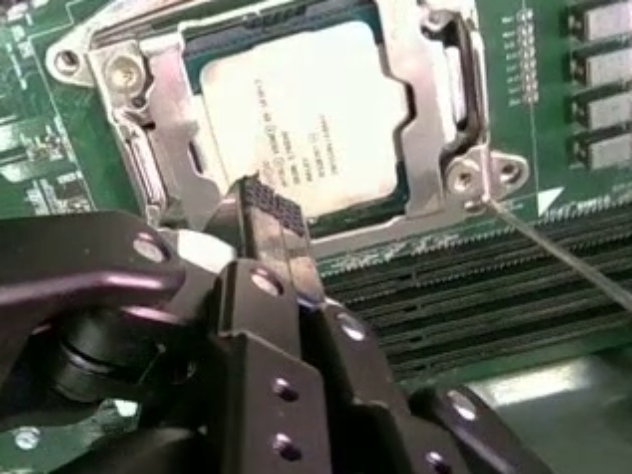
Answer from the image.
Prompt: What's the depth of the spot at pixel (595, 60) in this frame?
Response: 18.8 cm or so.

Prompt: Work out whether the spot at pixel (108, 365) or the spot at pixel (222, 419) is the more distant one.
Response: The spot at pixel (108, 365) is further away.

Prompt: Quick one: depth of the spot at pixel (150, 315)?
Response: The camera is 10.8 cm from the spot at pixel (150, 315).

Prompt: Estimate how far from the lens the spot at pixel (357, 228) is.
Response: 20.4 cm or so.

